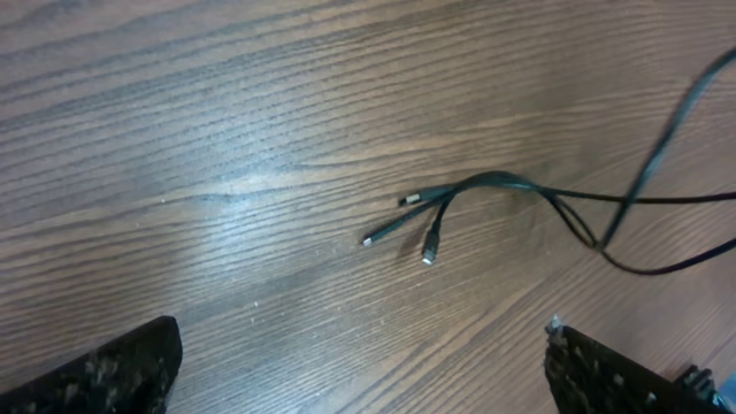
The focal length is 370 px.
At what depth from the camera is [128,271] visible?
22.1 centimetres

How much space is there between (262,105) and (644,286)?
1.577 feet

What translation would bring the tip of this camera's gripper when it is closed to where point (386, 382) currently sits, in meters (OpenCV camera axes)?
(0.015, 0.104, 0.198)

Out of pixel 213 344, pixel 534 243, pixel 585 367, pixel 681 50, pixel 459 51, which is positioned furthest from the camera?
pixel 681 50

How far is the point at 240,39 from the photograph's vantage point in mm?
256

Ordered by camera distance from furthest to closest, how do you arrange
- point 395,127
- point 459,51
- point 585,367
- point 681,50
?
point 681,50 > point 459,51 > point 395,127 > point 585,367

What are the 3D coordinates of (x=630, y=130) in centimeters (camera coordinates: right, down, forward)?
(31.9, -9.4, 45.2)

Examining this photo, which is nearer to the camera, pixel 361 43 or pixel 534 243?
pixel 361 43

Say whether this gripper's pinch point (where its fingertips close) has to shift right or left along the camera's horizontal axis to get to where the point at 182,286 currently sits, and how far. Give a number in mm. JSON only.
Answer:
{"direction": "left", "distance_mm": 116}

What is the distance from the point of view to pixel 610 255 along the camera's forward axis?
42.3 cm

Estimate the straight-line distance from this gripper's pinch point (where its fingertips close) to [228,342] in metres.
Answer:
0.183

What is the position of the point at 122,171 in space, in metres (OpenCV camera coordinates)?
(-0.148, -0.021, 0.222)

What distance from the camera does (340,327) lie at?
10.95 inches

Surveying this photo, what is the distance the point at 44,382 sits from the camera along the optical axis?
6.0cm

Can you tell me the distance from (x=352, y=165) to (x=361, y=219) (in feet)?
0.138

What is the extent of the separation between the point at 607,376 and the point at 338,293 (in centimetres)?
22.0

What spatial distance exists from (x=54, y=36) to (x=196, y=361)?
0.209 m

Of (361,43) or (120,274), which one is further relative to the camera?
(361,43)

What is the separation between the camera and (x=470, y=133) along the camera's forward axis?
34.1cm

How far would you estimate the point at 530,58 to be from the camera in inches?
14.94

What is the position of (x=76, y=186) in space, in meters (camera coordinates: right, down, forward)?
(-0.168, -0.012, 0.212)

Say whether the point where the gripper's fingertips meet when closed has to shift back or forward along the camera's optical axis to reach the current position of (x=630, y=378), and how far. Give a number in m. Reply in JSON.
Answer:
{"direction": "back", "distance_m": 0.028}

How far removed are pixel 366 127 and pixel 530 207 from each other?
190 mm

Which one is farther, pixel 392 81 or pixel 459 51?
pixel 459 51

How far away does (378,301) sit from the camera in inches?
11.54

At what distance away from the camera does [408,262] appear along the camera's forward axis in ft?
1.004

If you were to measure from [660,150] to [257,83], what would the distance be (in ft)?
1.656
